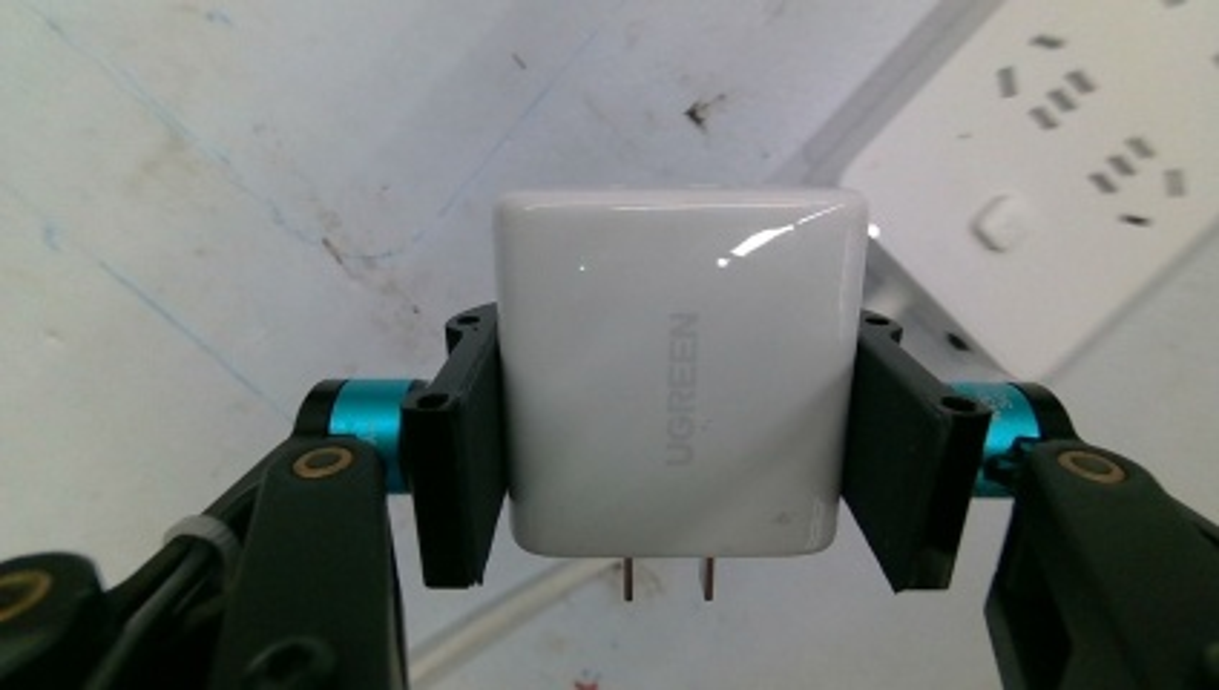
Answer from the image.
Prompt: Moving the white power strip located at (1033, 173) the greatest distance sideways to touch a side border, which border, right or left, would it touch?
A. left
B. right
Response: A

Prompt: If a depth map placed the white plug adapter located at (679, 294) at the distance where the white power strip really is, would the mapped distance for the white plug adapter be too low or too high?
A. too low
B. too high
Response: B

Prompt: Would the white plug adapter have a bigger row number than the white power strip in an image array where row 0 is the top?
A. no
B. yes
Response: B

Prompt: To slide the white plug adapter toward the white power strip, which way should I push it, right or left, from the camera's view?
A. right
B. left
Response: A

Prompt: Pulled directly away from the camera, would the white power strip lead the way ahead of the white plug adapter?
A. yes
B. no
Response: A

